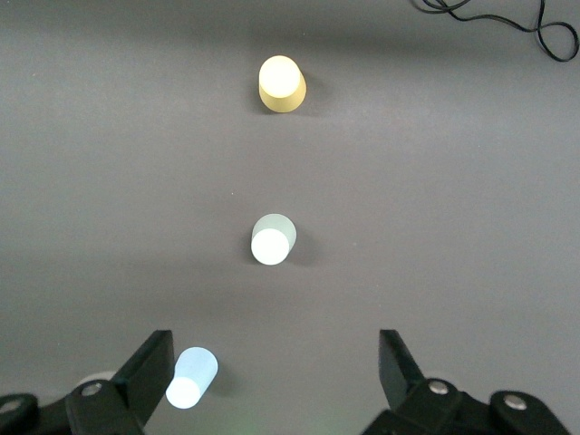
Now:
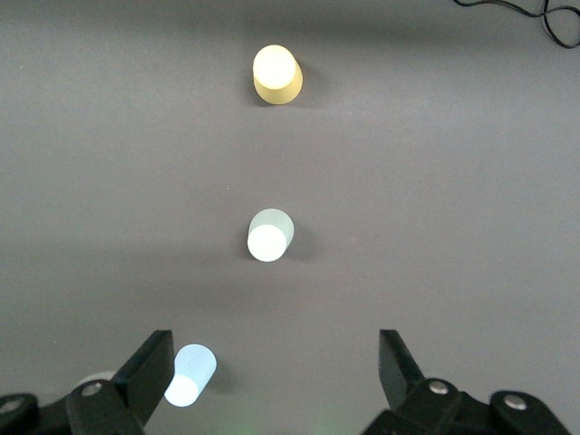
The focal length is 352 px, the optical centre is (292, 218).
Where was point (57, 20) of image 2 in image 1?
[70, 29]
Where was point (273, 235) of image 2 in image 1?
[276, 238]
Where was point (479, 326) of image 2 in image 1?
[477, 331]
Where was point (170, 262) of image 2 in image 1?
[174, 265]
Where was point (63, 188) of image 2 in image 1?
[71, 192]
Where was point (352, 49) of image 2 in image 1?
[354, 60]
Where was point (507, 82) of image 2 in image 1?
[503, 94]
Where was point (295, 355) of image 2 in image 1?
[296, 359]
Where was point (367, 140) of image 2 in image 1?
[368, 147]
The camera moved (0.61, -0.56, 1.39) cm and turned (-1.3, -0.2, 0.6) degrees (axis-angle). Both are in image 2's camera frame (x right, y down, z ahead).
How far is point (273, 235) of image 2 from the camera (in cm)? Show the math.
Match in image 1: (276, 238)
Lens distortion: small
With the camera's turn undone = (276, 238) rotated by (1.3, 0.2, -0.6) degrees = (277, 230)
Shift in y = 230 - 235 = -5 px, too small to triangulate
Estimated depth ≈ 50.0 cm
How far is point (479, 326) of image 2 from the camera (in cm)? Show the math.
Match in image 1: (477, 331)
Lens distortion: small
With the camera's turn undone = (477, 331) rotated by (1.3, 0.2, -0.6) degrees = (478, 321)
Shift in y = 321 - 326 = -5 px, too small to triangulate
Estimated depth ≈ 62.2 cm
